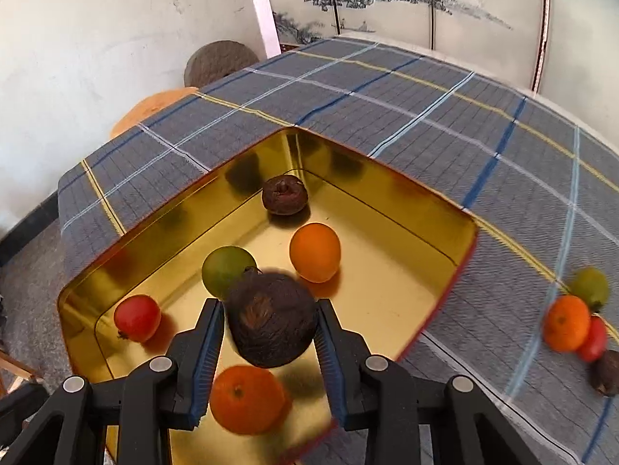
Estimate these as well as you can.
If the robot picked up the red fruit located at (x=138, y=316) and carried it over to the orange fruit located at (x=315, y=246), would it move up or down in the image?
up
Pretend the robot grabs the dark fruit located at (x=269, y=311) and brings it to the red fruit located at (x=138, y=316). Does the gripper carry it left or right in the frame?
left
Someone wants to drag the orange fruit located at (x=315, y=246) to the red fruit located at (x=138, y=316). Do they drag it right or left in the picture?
left
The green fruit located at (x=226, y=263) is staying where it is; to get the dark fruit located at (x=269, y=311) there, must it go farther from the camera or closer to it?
farther
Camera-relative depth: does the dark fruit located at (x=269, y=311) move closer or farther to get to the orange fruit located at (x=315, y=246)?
farther
